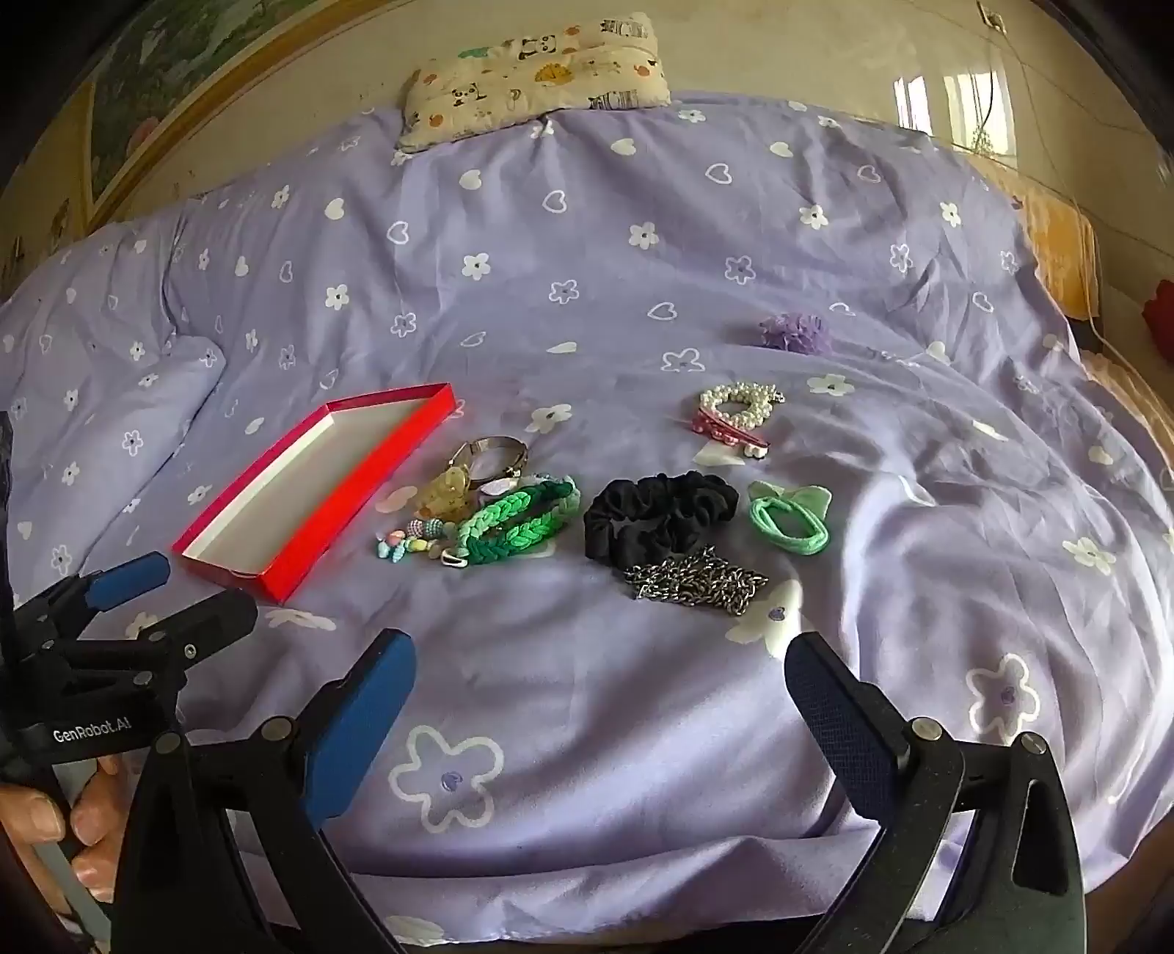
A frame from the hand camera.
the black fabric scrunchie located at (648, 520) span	8 centimetres
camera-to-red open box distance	33 centimetres
